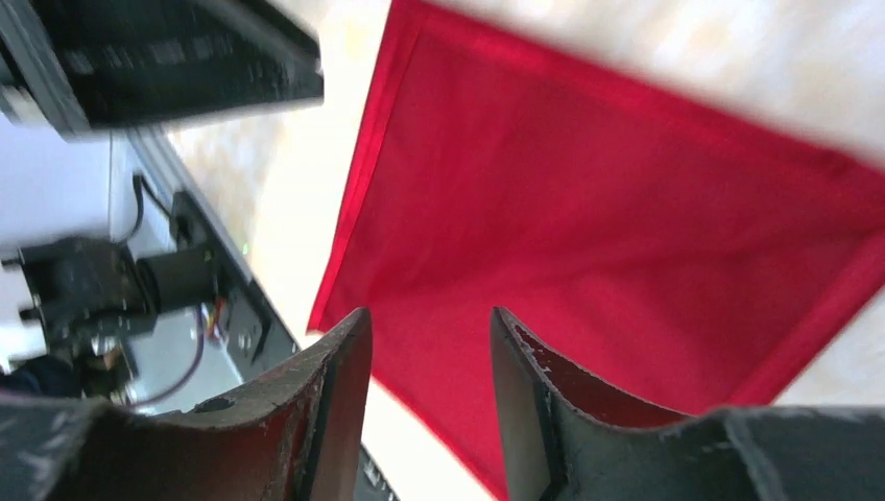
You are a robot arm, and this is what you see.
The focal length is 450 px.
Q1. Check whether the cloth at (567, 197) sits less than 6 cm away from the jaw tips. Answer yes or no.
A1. no

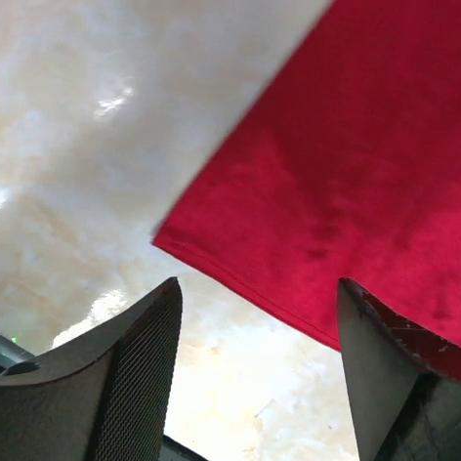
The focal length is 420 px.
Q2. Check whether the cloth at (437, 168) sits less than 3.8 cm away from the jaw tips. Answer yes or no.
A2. no

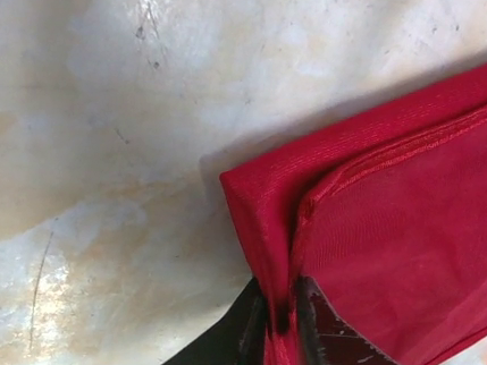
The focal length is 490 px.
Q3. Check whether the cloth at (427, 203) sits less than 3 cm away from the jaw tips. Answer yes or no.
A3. no

